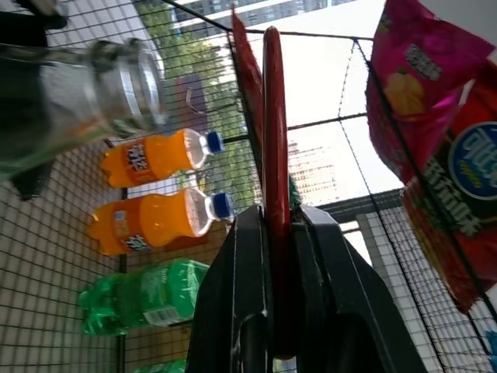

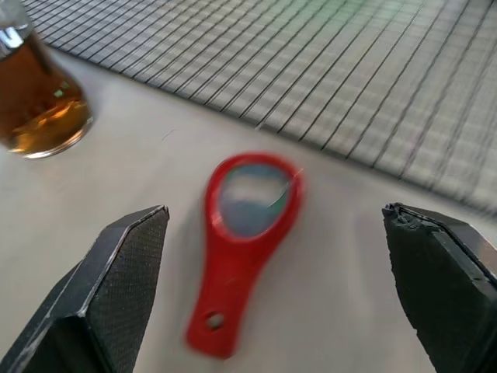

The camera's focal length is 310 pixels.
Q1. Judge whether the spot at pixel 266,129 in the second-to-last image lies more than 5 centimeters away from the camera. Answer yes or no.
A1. yes

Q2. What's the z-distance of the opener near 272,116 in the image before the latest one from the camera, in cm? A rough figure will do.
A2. 8

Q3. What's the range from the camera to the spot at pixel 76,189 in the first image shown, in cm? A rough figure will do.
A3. 33

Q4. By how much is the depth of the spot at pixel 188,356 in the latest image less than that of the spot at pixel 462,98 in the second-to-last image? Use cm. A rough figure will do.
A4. 13

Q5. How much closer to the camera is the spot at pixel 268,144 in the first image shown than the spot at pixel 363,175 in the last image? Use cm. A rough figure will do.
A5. 6

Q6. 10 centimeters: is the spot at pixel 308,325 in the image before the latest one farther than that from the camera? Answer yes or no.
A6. no

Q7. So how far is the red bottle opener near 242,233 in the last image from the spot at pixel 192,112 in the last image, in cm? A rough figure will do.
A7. 9

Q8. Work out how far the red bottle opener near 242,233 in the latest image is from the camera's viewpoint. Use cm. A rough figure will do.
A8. 13

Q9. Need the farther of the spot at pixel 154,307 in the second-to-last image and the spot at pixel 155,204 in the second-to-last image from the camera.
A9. spot at pixel 155,204 in the second-to-last image

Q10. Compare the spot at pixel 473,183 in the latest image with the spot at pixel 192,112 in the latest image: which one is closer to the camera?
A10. spot at pixel 473,183 in the latest image

